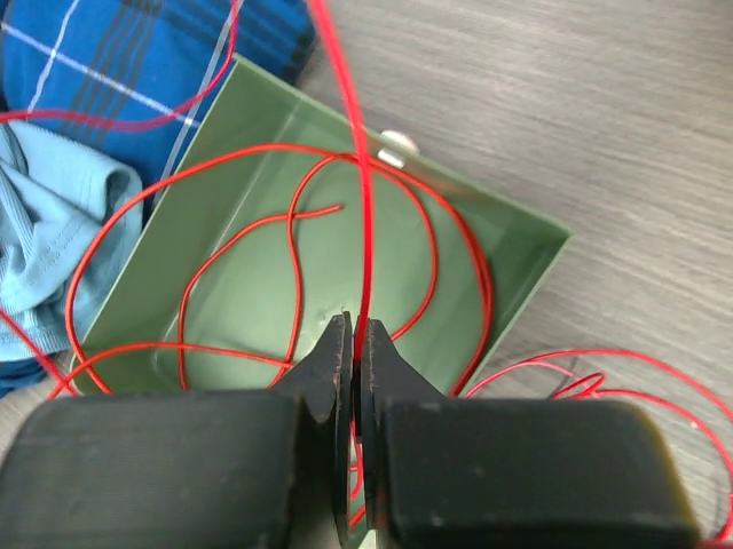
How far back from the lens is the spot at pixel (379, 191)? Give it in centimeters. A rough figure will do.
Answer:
26 cm.
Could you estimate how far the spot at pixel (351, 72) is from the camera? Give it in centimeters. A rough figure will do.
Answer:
27 cm.
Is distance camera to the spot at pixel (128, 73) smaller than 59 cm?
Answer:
Yep.
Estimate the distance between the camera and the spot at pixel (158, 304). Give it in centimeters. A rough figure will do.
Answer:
27 cm.
